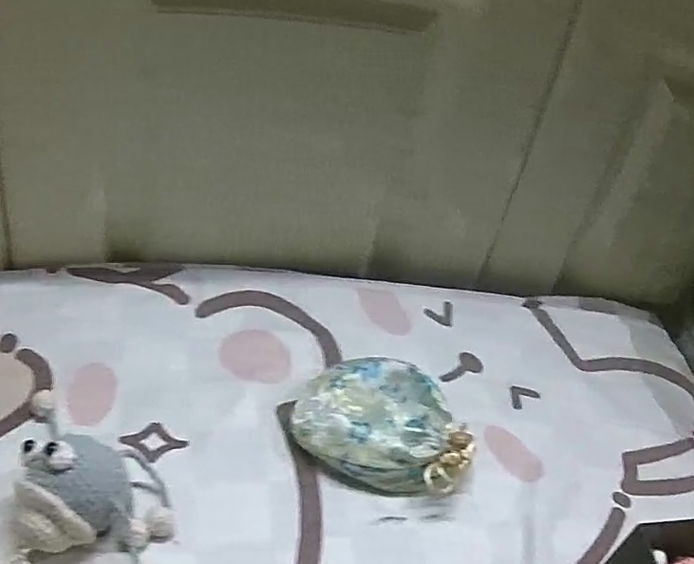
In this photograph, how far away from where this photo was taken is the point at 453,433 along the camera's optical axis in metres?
0.39

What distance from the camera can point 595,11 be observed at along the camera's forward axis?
1.381ft

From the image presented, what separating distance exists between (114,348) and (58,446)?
0.13m

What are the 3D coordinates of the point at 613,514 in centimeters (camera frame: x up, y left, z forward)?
(-13.6, -17.3, 41.1)

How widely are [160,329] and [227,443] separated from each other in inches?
3.83

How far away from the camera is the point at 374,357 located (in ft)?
1.41

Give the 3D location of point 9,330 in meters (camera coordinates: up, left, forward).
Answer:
(-0.026, 0.211, 0.413)

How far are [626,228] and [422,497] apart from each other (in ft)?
0.97

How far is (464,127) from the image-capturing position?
46.6cm

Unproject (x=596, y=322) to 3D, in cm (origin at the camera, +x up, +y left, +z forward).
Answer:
(-2.6, -20.5, 56.0)

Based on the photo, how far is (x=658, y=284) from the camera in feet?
1.95

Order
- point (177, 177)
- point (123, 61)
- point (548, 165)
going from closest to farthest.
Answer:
point (123, 61), point (177, 177), point (548, 165)

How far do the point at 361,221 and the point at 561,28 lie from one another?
7.68 inches

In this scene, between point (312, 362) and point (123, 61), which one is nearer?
point (123, 61)

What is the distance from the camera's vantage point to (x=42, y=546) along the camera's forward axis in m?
0.29

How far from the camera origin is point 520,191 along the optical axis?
1.669ft

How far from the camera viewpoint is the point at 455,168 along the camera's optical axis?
0.49m

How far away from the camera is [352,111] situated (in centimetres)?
44.5

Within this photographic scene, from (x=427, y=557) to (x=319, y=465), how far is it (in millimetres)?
80

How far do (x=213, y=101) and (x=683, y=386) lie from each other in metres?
0.41

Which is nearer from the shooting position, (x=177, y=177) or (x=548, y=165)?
(x=177, y=177)

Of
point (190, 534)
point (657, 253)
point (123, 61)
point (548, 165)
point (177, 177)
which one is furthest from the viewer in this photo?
point (657, 253)
